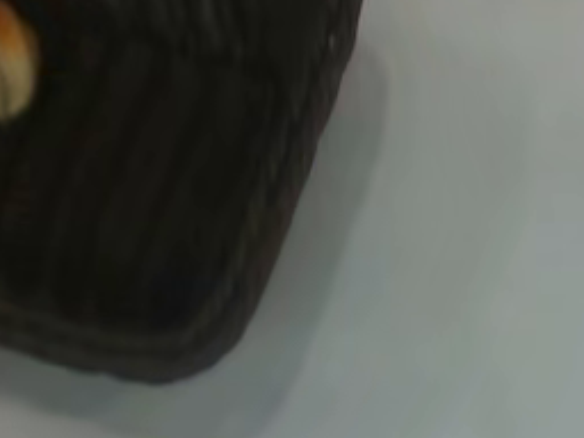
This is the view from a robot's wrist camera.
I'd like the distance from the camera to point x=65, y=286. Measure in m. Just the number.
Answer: 0.578
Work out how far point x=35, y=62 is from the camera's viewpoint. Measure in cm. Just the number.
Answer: 59.2
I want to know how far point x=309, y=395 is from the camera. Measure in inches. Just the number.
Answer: 22.3
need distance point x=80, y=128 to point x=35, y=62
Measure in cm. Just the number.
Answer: 3.4
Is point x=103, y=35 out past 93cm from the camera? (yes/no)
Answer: no
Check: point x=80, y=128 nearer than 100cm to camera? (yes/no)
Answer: yes
